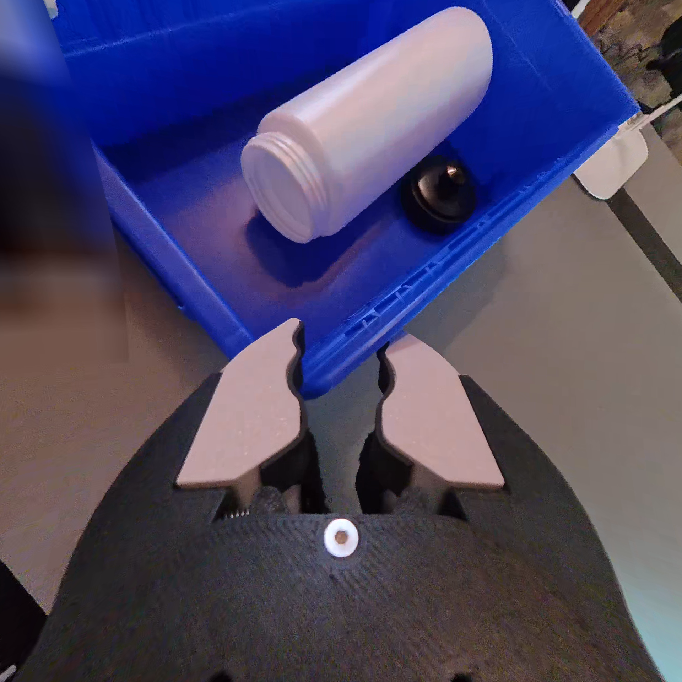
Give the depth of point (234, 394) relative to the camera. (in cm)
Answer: The camera is 8.5 centimeters from point (234, 394).
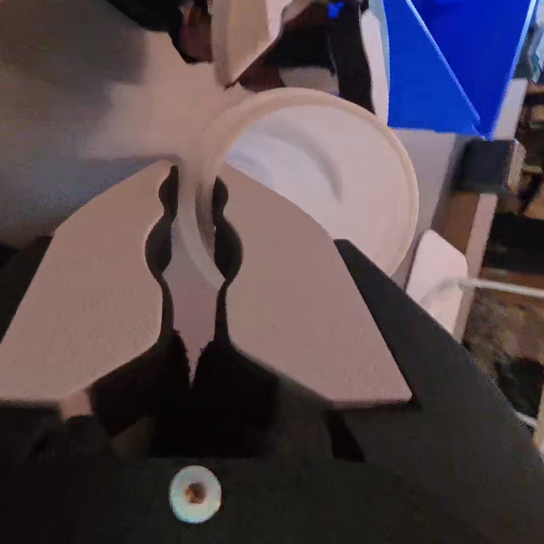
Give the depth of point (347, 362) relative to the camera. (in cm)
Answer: The camera is 7.7 centimeters from point (347, 362).
